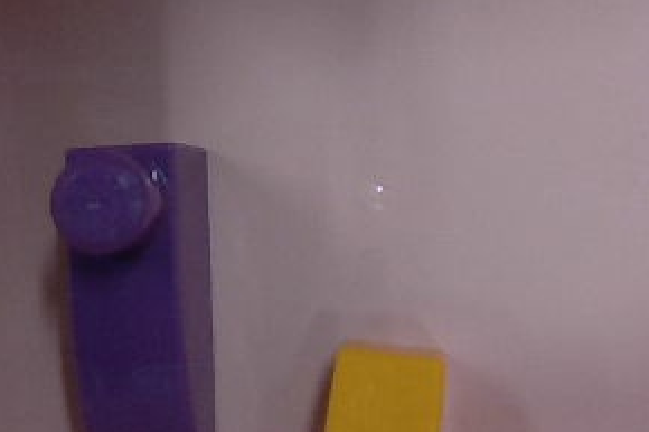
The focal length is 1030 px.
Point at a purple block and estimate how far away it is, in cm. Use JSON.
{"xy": [126, 204], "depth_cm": 26.8}
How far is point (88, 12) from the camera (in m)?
0.331
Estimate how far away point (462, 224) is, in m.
0.316
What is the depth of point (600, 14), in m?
0.322
